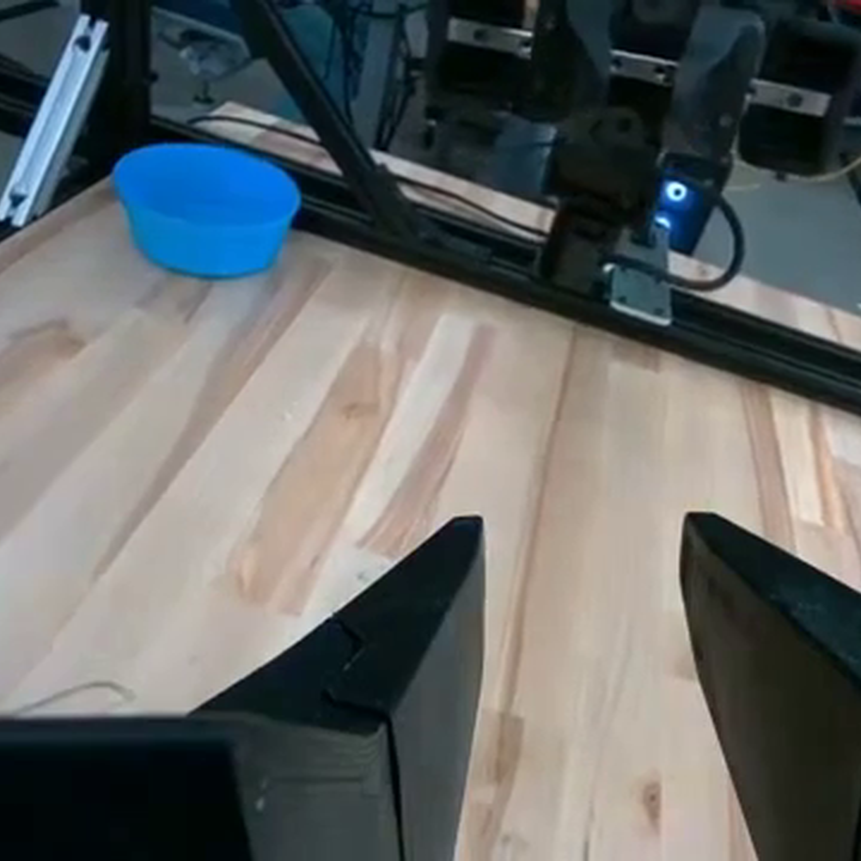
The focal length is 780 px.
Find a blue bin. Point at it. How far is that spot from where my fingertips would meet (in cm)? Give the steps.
Where the fingertips would meet: pixel (604, 560), depth ~ 10.9 cm
Blue bin: pixel (209, 199), depth ~ 56.0 cm
Forward = object depth - fingertip depth = 56.0 - 10.9 = 45.1 cm
Right of the fingertips ~ -24.0 cm
Down from the fingertips ~ -18.3 cm
Straight-line distance = sqrt(forward**2 + right**2 + down**2) = sqrt(45.1**2 + (-24.0)**2 + (-18.3)**2) = 54.3 cm
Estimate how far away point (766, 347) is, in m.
0.645
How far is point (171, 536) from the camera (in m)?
0.367
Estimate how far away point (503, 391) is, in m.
0.525
